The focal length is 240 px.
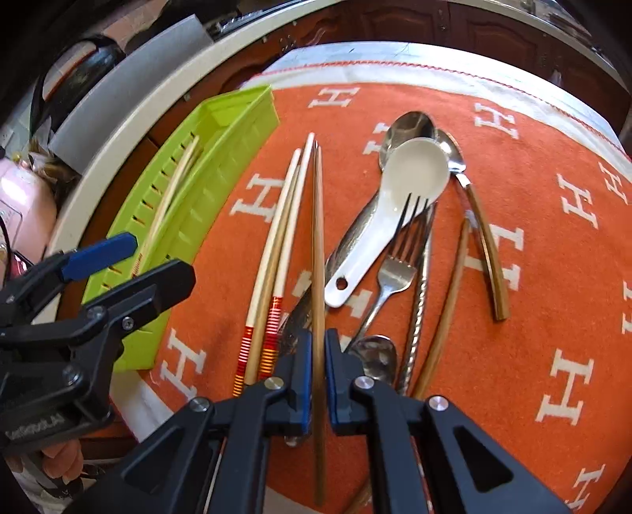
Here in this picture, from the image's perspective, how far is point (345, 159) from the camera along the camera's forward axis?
0.177 m

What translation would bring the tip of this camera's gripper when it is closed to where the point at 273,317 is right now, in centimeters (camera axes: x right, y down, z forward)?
(-2.8, -0.9, 1.6)

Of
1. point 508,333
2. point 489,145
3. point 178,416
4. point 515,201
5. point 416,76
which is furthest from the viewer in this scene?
point 416,76

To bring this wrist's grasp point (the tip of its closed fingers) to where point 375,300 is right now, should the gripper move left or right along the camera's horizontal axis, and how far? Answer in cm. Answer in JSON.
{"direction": "right", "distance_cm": 3.2}

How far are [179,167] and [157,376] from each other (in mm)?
217

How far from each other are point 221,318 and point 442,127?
23.9cm

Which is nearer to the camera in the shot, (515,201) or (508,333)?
(508,333)

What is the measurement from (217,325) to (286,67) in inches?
16.20

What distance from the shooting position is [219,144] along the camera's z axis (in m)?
0.165

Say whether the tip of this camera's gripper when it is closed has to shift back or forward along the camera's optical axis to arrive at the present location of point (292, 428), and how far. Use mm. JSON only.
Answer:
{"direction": "back", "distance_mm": 62}

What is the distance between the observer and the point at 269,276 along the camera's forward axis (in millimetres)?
153

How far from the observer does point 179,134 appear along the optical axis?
0.220 m

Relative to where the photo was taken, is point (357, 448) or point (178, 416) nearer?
point (178, 416)

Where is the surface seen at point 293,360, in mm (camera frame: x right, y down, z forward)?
(-10, 37, 97)

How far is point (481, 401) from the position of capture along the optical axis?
0.095 meters

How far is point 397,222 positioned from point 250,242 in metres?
0.105

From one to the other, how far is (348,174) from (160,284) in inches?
5.77

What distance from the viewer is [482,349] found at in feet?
0.345

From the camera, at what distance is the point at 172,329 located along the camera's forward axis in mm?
170

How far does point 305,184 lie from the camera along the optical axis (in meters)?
0.178

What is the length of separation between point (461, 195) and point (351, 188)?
80 millimetres

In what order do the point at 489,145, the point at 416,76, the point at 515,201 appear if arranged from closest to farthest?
1. the point at 515,201
2. the point at 489,145
3. the point at 416,76

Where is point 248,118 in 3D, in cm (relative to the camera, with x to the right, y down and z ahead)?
(-6.2, -14.0, 18.1)

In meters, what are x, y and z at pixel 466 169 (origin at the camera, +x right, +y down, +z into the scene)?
(0.112, -0.077, 0.143)

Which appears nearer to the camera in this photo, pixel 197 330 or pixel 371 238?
pixel 371 238

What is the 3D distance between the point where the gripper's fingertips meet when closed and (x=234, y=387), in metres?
0.065

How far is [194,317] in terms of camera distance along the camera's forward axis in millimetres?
168
